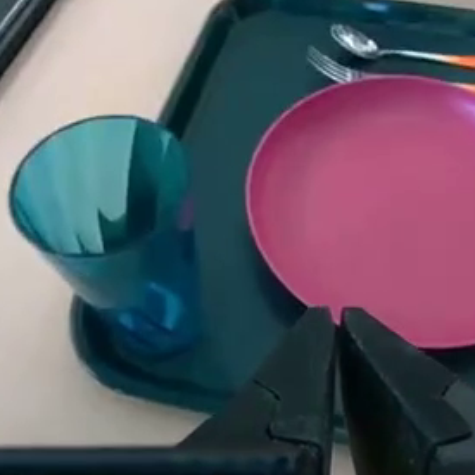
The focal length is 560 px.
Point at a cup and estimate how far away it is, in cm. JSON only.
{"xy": [97, 199], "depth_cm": 34.0}
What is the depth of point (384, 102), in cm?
53.2
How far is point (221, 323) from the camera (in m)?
0.426
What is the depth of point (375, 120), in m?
0.526
